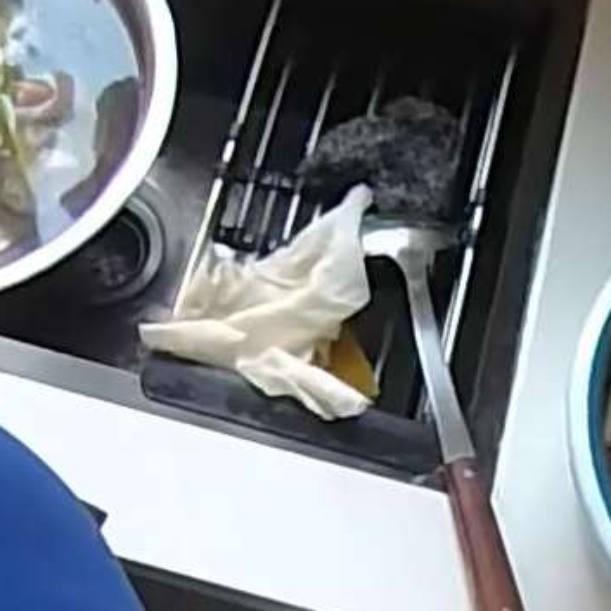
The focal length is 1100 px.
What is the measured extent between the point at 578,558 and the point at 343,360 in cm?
22.0

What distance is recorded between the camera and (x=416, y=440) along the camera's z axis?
2.254 feet

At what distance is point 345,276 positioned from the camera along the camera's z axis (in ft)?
2.425

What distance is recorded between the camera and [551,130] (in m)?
0.788

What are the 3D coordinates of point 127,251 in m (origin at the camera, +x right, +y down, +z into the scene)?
(-0.160, -0.048, 0.991)

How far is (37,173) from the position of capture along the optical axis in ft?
2.609

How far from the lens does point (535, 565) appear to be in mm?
804

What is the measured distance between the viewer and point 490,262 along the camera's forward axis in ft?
2.566

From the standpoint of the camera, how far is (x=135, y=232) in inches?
39.09

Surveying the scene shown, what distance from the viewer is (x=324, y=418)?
26.89 inches

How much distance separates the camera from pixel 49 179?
798 mm

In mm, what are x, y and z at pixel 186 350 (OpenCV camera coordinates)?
(-76, 29, 697)

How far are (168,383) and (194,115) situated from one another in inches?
15.24

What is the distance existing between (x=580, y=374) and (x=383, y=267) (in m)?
0.232

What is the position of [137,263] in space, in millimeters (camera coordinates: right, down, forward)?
(-151, -37, 988)

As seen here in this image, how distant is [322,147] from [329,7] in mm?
134
